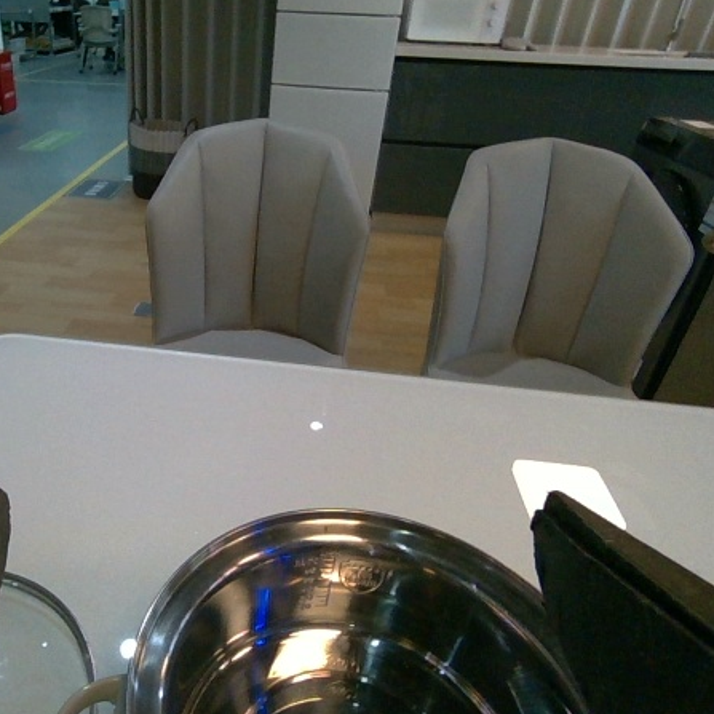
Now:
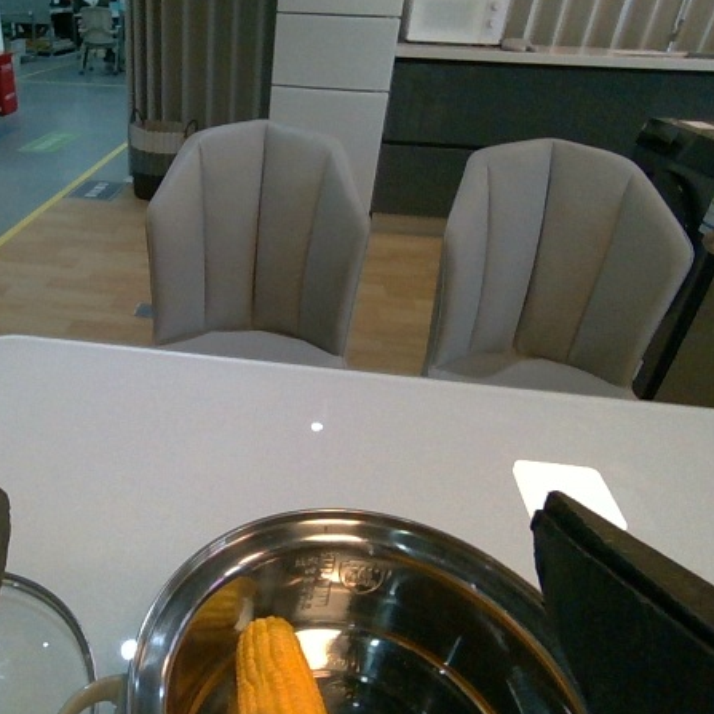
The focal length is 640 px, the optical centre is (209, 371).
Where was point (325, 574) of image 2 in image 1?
[324, 574]
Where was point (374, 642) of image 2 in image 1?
[374, 643]
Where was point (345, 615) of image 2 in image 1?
[345, 615]
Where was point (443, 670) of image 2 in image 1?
[443, 670]
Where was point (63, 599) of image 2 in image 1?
[62, 599]
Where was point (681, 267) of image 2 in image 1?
[681, 267]
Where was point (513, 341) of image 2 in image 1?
[513, 340]
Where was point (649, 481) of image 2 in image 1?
[649, 481]
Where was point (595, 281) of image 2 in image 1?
[594, 281]
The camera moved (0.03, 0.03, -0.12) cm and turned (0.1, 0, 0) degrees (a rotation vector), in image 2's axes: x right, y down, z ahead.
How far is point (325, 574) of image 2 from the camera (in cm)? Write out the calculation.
In image 1: (324, 574)
Lens distortion: small
With the camera's turn undone = (324, 574) rotated by (-0.1, 0, 0) degrees = (324, 575)
Shift in x = 324 − 325 = -1 px, too small to triangulate
Depth ≈ 38.7 cm
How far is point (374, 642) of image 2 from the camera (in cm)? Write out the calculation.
In image 1: (374, 643)
Lens distortion: small
With the camera's turn undone = (374, 643) rotated by (-0.1, 0, 0) degrees = (374, 644)
Shift in y = 644 − 642 = 2 px, too small to triangulate
Depth ≈ 39.5 cm
